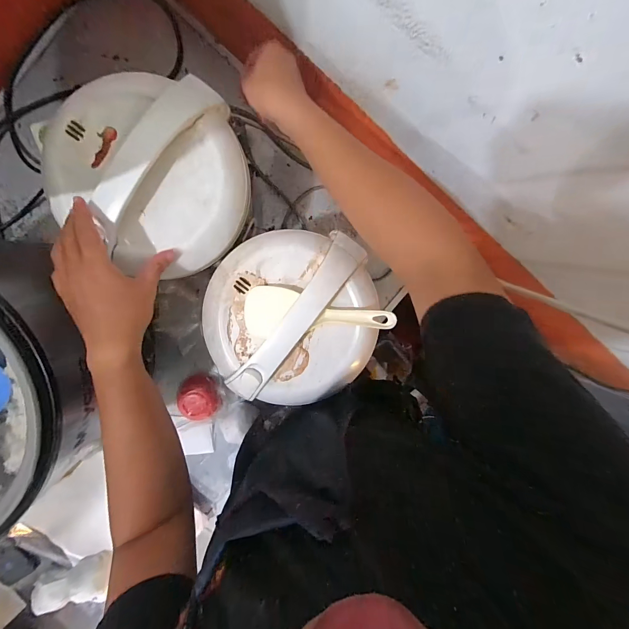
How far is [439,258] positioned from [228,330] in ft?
0.92

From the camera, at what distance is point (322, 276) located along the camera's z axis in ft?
1.30

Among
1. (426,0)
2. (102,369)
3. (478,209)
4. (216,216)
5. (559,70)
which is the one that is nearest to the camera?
(559,70)

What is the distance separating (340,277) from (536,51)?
0.26m

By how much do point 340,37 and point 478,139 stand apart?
0.637 feet

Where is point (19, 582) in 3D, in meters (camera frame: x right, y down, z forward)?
(-0.660, 0.601, 0.702)

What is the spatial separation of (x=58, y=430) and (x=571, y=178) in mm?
604

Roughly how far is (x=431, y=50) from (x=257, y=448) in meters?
0.55

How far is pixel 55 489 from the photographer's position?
0.68 m

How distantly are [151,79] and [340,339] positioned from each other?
1.273 ft

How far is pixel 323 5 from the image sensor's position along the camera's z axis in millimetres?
333

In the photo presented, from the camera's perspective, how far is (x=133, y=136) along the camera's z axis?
0.35 metres

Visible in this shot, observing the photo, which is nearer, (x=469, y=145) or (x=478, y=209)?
(x=469, y=145)

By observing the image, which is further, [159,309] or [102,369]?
[159,309]

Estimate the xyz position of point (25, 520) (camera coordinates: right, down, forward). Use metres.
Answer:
(-0.603, 0.429, 0.653)

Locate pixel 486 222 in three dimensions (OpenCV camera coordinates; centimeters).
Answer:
(25.5, -13.6, 46.3)

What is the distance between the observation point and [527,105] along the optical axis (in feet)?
0.89

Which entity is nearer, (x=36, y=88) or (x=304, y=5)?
(x=304, y=5)

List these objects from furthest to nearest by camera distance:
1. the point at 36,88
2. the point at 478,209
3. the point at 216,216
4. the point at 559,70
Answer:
the point at 36,88 > the point at 478,209 > the point at 216,216 > the point at 559,70

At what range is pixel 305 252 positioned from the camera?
422 mm

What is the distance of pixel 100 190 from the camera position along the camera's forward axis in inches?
13.98

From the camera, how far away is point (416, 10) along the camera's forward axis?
0.887 ft

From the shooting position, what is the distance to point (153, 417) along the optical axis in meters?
0.38
